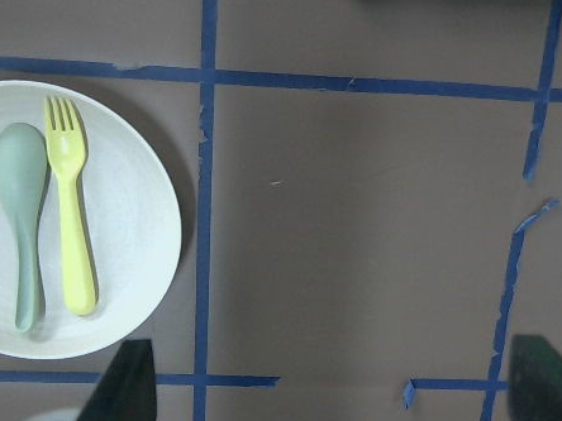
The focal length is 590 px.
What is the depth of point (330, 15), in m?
0.398
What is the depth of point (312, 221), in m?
0.437
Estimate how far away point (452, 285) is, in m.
0.458
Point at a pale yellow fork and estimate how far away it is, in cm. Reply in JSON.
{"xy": [71, 211], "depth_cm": 41.5}
